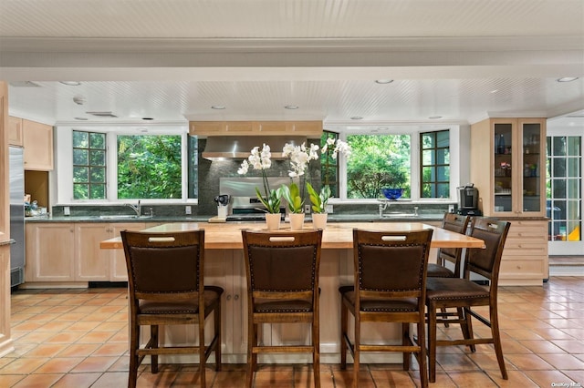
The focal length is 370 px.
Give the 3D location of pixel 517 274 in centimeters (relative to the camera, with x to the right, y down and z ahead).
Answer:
(283, 101, 458)

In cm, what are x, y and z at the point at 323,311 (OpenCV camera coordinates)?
(22, 82, 254)

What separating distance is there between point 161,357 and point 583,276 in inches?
213

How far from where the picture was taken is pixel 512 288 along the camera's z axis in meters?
4.50

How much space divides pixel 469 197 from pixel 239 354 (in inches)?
150

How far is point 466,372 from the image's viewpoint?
2402mm

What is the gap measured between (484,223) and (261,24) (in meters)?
2.04

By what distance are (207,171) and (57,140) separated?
2088 millimetres

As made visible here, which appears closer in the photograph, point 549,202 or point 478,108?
point 478,108

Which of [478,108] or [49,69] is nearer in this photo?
[49,69]

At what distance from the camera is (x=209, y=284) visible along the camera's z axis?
99.9 inches

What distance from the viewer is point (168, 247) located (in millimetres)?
1961

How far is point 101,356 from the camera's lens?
106 inches

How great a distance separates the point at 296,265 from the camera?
198cm

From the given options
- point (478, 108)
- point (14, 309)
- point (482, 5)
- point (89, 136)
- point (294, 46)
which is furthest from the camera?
point (89, 136)

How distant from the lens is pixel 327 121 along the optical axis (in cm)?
528

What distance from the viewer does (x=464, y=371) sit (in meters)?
2.43

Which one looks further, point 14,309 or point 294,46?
point 14,309

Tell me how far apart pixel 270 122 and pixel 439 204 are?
2.77m

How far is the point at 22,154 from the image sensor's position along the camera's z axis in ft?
14.2

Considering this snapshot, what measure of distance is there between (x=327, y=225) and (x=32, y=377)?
2.31 metres

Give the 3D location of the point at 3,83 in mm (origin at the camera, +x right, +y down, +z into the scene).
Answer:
(-2170, -833, 2744)

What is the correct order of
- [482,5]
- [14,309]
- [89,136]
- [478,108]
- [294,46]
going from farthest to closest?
[89,136]
[478,108]
[14,309]
[294,46]
[482,5]
